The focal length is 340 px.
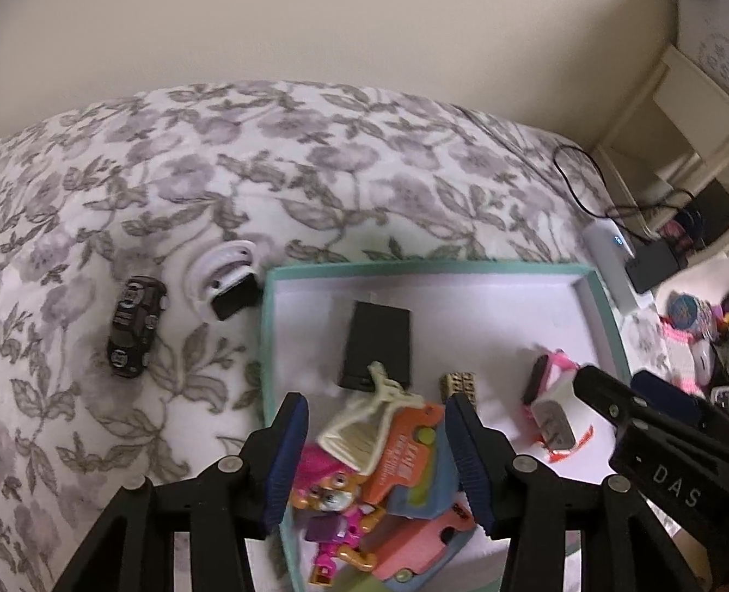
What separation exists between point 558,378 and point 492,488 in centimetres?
16.9

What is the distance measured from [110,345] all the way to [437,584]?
0.274 metres

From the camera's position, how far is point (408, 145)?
1.099 feet

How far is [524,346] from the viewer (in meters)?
0.247

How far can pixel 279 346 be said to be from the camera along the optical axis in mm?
214

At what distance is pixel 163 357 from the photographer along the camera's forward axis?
0.199 meters

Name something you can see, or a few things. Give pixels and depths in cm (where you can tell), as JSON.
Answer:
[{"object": "patterned gold bar", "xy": [460, 386]}, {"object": "teal-rimmed box lid", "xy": [598, 293], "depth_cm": 26.3}, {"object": "black charger", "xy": [376, 345], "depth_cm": 19.8}, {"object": "cream hair clip", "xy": [360, 429], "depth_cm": 15.7}, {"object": "white-and-black clip", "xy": [229, 285], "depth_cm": 19.8}, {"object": "black toy car", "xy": [134, 326], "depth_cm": 18.1}]

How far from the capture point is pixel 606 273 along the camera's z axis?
30.4 cm

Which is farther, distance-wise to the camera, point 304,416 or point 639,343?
point 639,343

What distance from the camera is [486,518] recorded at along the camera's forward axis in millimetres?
64

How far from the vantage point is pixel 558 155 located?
1.331 ft

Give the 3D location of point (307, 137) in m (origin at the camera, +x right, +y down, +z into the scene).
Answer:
(-0.059, -0.164, 0.315)

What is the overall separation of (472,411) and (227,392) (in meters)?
0.159

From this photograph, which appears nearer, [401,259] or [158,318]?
[158,318]

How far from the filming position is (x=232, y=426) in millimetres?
188

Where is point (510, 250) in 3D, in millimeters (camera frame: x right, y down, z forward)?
(134, -43, 286)

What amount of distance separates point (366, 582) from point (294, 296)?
19.4 cm
